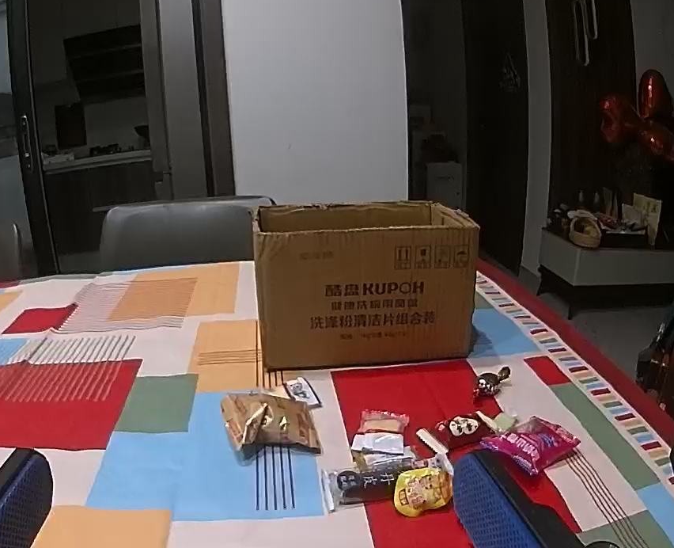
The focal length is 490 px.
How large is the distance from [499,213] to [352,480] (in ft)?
10.578

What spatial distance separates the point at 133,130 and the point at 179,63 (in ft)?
7.620

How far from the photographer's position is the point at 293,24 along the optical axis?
1.455 m

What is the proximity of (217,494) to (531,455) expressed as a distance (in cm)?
25.2

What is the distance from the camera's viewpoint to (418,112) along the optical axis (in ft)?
13.138

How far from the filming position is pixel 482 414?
1.386ft

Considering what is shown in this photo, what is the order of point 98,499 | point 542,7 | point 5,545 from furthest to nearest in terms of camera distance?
point 542,7 → point 98,499 → point 5,545

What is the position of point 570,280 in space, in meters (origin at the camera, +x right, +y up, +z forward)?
(1.255, -0.014, 2.388)

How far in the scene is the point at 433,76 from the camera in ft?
12.537

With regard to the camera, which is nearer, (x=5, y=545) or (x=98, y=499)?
(x=5, y=545)

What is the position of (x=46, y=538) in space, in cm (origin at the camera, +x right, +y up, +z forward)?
(-20.6, -19.3, 26.9)

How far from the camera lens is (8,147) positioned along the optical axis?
1498 millimetres

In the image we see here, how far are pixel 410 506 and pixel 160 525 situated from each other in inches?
7.20

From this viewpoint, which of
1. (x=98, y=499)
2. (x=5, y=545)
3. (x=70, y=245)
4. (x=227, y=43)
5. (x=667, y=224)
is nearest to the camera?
(x=5, y=545)

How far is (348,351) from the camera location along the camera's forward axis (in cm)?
51.9

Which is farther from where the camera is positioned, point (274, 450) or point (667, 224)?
point (667, 224)

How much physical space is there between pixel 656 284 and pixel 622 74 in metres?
1.233

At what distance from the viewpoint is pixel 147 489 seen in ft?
1.102

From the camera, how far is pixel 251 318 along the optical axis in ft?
2.134

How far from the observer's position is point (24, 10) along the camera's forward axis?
4.369 ft

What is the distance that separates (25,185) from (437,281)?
5.469 ft

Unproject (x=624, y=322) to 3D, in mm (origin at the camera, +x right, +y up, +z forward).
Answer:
(1617, -228, 2362)

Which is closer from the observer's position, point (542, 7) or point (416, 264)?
point (416, 264)
